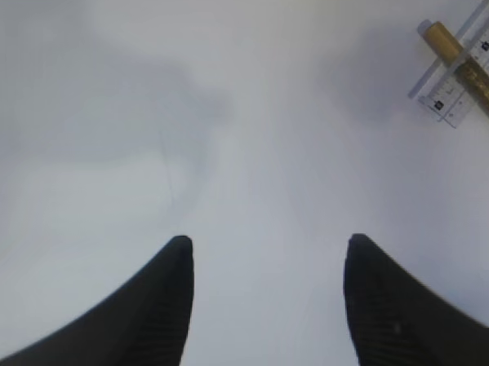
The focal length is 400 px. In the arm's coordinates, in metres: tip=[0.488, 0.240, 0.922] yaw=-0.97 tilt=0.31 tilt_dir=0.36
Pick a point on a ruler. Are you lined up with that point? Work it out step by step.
Ruler: at (485, 35)
Where the gripper would land: (248, 188)
Error right in the picture ≈ 0.158 m
Error up in the picture ≈ 0.105 m
Picture right, in the arm's axes = (cos(yaw), sin(yaw)) = (cos(-0.97), sin(-0.97)) = (0.565, -0.825)
Picture up, in the arm's axes = (-sin(yaw), cos(yaw)) = (0.825, 0.565)
Move = error right · picture right + error up · picture up = 0.158 · (0.565, -0.825) + 0.105 · (0.825, 0.565) = (0.176, -0.071) m
Target = tip + move = (0.488, 0.240) + (0.176, -0.071) = (0.664, 0.169) m
Length of the move = √(0.176² + (-0.071)²) = 0.190 m
Lined up (within 0.02 m)? 0.190 ≥ 0.02, so no
